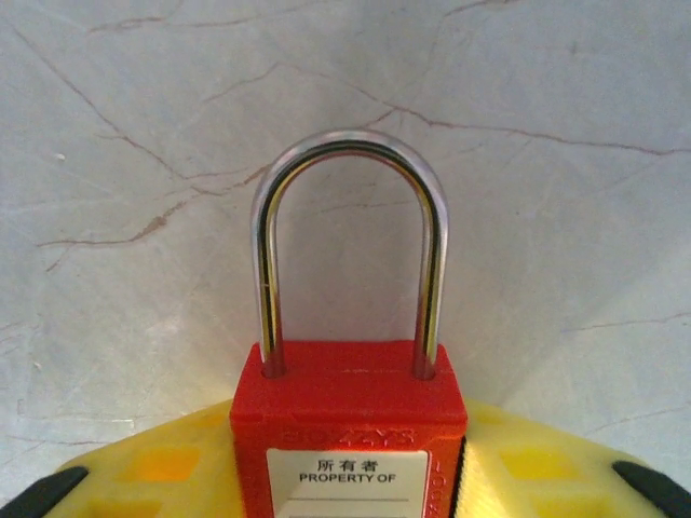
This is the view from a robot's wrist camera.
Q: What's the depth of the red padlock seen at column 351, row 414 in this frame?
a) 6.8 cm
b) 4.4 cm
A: a
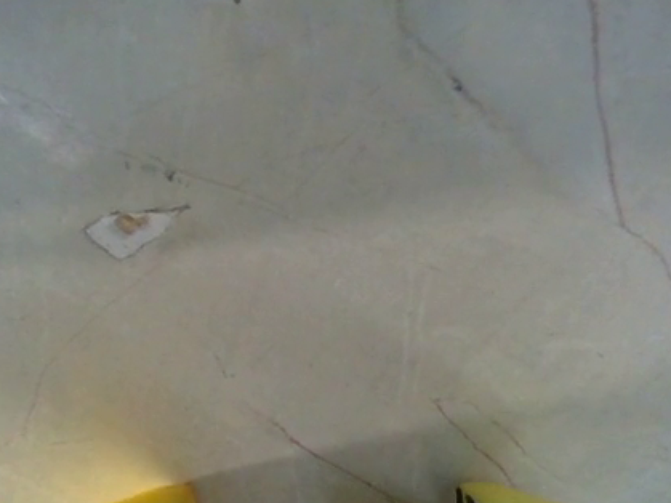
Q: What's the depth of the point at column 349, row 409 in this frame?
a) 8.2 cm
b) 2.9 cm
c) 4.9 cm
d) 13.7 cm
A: a
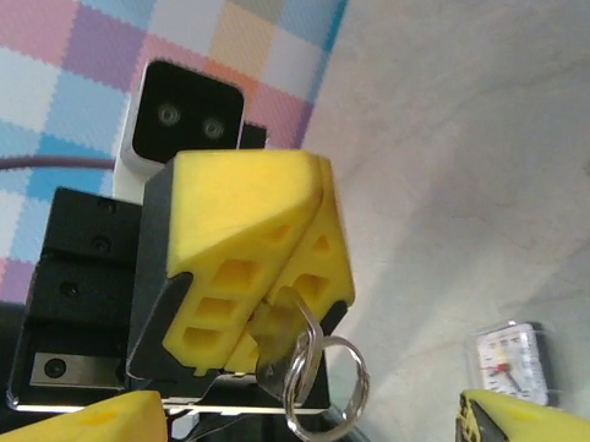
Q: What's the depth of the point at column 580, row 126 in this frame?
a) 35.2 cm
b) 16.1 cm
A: a
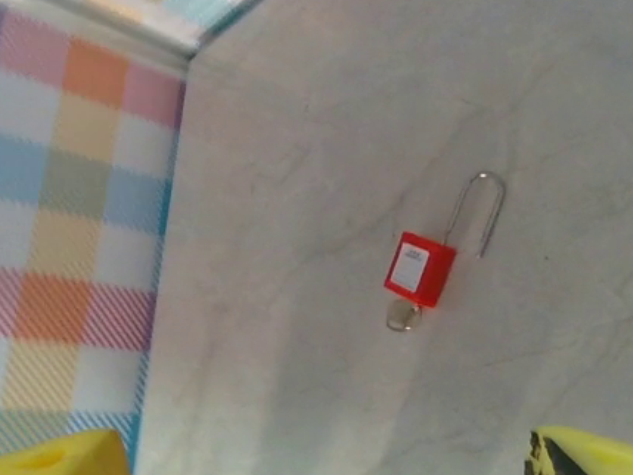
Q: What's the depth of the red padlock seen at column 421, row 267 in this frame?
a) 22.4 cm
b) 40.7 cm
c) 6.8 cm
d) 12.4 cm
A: b
